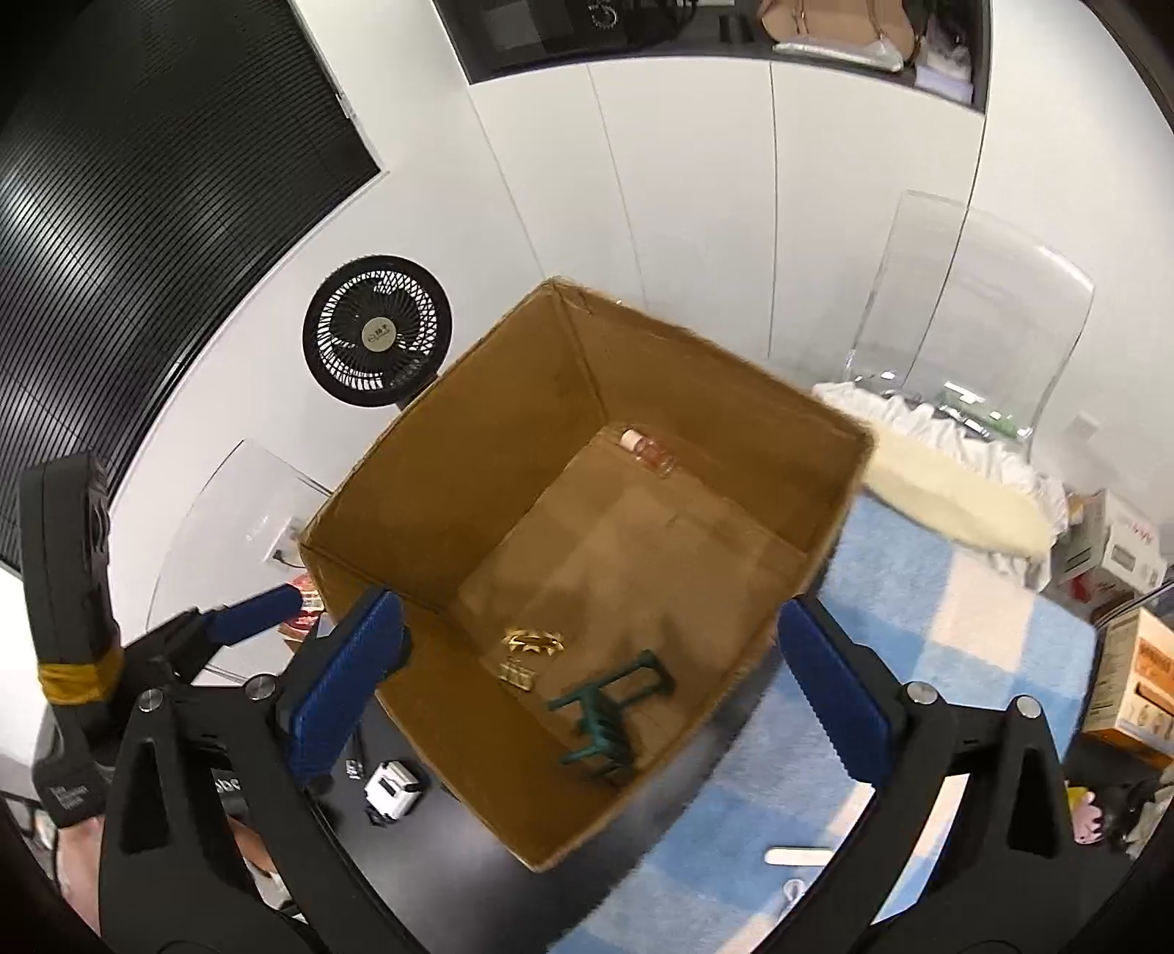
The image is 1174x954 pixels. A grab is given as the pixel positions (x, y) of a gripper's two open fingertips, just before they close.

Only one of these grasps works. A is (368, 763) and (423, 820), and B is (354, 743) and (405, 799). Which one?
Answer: A

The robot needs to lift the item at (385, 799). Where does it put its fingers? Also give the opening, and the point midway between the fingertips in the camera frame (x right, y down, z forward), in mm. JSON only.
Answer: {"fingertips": [[372, 771], [417, 815]], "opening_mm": 70, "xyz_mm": [-205, 345, 348]}

